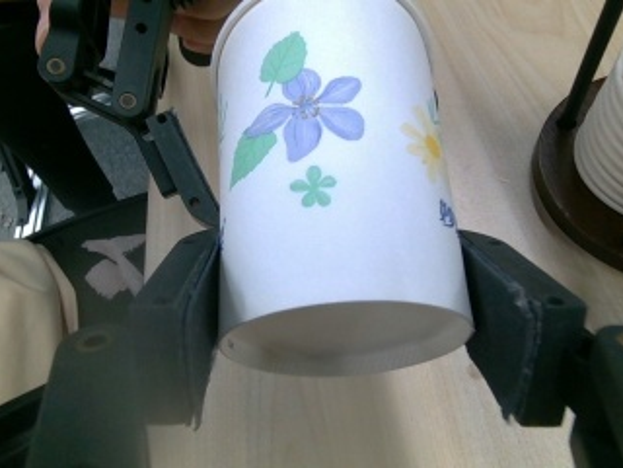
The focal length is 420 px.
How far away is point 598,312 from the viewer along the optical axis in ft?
0.570

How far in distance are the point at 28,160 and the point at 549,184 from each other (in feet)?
1.514

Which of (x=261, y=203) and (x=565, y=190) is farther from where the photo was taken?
(x=565, y=190)

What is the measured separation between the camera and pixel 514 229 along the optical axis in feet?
0.646

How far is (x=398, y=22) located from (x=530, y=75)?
0.594ft

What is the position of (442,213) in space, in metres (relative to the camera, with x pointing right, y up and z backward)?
(0.025, 0.004, -0.082)

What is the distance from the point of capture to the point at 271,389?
0.616 ft

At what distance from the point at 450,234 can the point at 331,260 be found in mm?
26

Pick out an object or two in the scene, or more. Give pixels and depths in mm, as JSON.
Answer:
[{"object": "cup", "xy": [335, 195], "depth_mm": 74}]

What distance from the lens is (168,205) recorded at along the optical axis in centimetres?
24.7

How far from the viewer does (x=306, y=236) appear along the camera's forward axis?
7.2 cm

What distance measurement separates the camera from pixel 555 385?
72 millimetres

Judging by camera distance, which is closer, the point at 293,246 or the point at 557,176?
the point at 293,246

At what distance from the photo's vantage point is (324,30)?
0.277 ft

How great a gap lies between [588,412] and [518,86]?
21.0 centimetres

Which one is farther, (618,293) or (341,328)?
(618,293)

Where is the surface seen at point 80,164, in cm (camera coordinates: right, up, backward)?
(-25.2, 7.5, -45.2)

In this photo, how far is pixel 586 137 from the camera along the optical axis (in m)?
0.181
